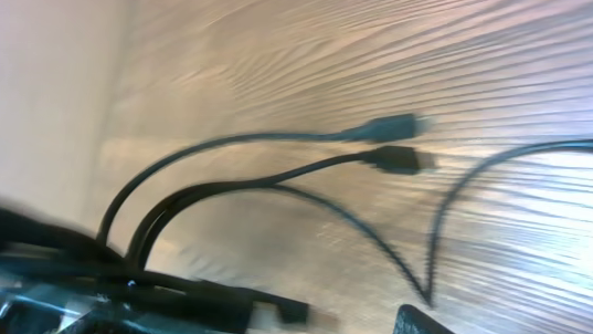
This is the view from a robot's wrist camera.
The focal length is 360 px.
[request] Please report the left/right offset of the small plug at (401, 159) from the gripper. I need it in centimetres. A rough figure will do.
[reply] Close to 12 centimetres to the right.
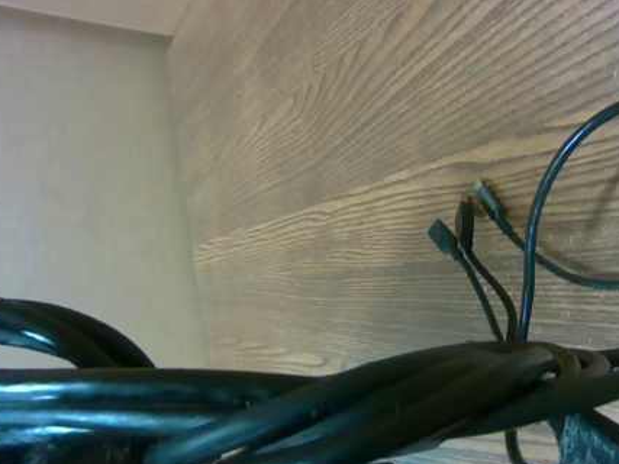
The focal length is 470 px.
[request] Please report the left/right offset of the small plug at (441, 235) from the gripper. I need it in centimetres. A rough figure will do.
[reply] Close to 5 centimetres to the right.
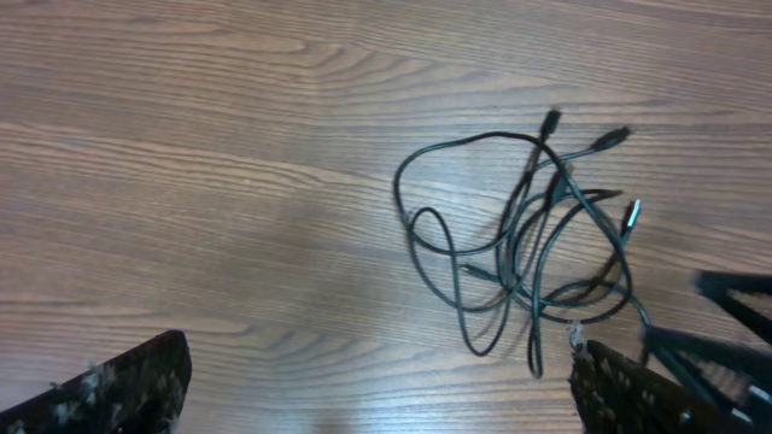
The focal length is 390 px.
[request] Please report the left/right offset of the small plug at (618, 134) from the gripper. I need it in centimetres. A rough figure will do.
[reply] Close to 23 centimetres to the right.
